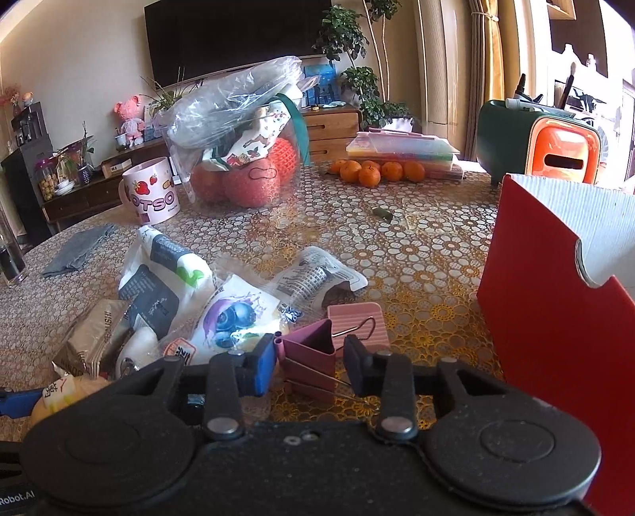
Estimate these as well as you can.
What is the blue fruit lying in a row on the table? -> The fruit in a row on the table is orange, not blue.
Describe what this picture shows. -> A robot gripper faces a table with a patterned tablecloth holding small packets, a mug, a clear bag of red items, orange fruit and a red box, with a television and plants behind.
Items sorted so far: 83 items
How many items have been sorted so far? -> So far, 83 items have been sorted.
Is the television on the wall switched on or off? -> Switched off
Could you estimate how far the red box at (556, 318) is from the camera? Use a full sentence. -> The camera sees the red box at (556, 318) at a depth of 10.9 cm.
